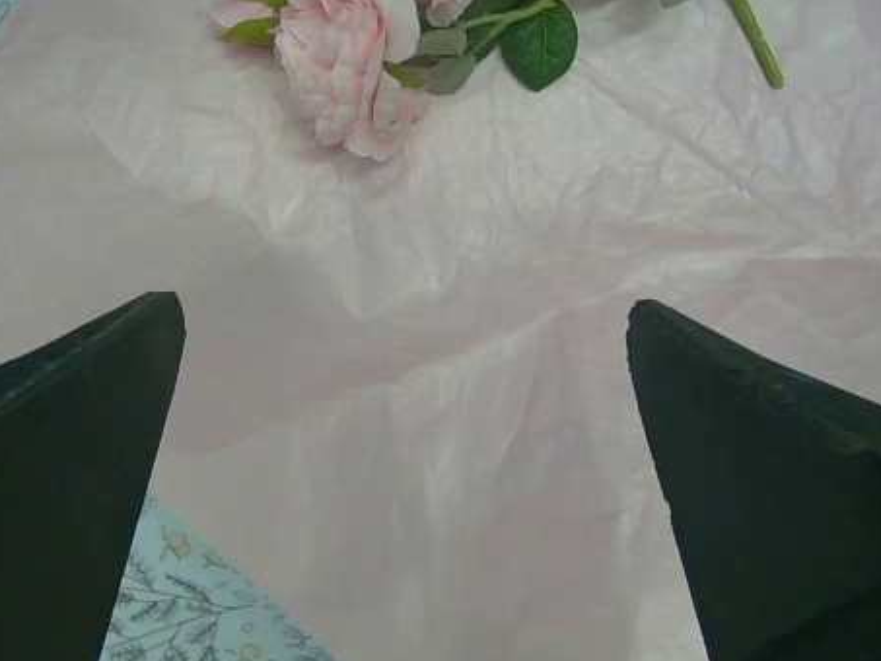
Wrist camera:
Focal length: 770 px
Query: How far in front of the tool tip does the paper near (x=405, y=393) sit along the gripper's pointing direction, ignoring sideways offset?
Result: That'd be 3.0 in.
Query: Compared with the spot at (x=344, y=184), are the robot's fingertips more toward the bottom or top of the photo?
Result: The robot's fingertips are closer to the bottom edge than the spot at (x=344, y=184).
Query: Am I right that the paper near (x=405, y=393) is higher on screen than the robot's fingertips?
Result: No.
